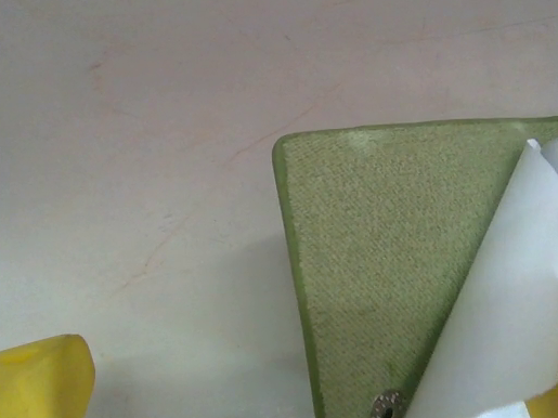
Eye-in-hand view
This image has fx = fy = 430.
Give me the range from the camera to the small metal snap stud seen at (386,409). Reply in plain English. I'd say 10.1 cm.
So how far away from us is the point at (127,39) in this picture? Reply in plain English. It's roughly 11.6 cm from the lens.
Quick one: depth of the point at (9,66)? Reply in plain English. 11.8 cm or so.
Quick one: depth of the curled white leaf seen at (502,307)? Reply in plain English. Looks like 8.7 cm.
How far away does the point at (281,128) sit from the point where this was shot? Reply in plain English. The camera is 11.5 cm from the point at (281,128).
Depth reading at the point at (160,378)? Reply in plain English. Close to 12.0 cm.
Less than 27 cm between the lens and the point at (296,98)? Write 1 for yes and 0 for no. 1
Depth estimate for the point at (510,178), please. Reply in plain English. Roughly 10.3 cm.
